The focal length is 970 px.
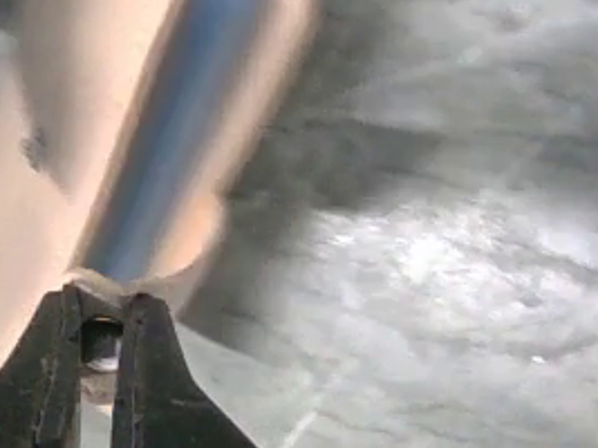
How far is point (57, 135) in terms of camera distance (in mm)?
179

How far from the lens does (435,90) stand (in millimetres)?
189

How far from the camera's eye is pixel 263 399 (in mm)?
228

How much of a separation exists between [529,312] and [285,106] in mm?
63

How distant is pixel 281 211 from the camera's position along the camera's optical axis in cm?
21.2

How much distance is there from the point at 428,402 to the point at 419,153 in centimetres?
5.2

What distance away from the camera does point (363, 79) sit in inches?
7.68

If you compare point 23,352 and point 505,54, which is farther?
point 505,54

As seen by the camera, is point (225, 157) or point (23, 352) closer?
point (23, 352)

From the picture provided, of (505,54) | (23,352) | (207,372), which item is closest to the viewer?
(23,352)

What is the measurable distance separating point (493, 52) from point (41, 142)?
0.086 metres

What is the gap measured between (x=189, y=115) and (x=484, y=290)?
0.217 feet

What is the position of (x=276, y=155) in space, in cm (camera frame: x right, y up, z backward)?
(-0.6, 1.5, -21.0)

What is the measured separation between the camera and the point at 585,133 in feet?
0.583

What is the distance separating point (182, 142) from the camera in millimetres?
181

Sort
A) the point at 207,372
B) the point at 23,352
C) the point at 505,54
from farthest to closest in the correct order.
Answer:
the point at 207,372 → the point at 505,54 → the point at 23,352

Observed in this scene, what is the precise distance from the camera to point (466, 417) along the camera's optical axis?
0.203 m

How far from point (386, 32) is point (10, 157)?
0.263ft

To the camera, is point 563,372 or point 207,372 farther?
point 207,372

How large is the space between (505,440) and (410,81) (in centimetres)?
7.3

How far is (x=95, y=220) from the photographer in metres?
0.178

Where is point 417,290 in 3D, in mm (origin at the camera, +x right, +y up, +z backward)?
(23, -13, -201)

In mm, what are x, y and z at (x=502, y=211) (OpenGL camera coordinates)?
(37, 2, -189)
